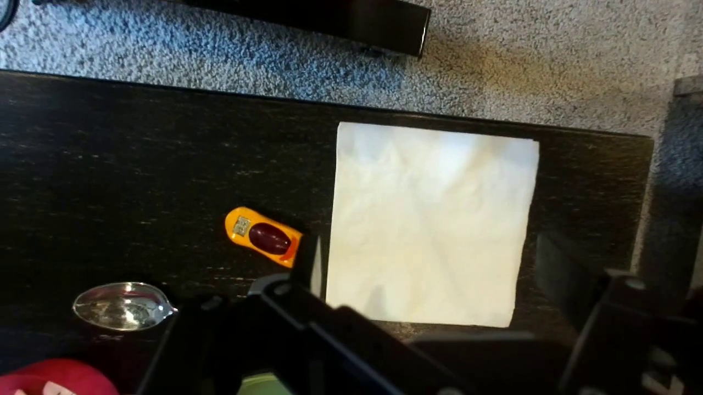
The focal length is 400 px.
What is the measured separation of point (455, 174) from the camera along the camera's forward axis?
0.33 metres

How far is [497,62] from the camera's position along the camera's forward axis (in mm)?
739

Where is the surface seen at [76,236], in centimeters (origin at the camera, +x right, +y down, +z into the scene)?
(-22.9, 3.0, 33.3)

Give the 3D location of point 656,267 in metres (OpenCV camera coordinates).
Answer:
(0.571, 0.127, 0.763)

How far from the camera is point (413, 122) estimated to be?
327 mm

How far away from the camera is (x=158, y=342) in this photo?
1.146 feet

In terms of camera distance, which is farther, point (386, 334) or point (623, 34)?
point (623, 34)

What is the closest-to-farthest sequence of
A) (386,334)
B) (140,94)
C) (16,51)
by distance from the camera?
1. (386,334)
2. (140,94)
3. (16,51)

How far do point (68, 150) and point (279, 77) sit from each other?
1.563 feet

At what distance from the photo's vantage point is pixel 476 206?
1.103 feet

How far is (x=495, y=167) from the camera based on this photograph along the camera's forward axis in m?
0.33

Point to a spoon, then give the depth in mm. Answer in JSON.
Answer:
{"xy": [123, 306], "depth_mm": 331}

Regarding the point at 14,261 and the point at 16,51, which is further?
the point at 16,51

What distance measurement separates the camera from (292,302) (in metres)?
0.11

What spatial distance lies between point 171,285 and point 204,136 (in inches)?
5.11

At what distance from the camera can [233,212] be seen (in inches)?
12.75

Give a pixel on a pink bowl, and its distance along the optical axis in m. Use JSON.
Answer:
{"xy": [60, 375], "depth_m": 0.320}

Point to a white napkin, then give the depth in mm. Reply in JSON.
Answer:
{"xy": [433, 219], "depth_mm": 337}

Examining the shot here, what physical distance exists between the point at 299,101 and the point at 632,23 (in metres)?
0.72

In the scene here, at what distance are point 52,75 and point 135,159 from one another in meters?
0.09
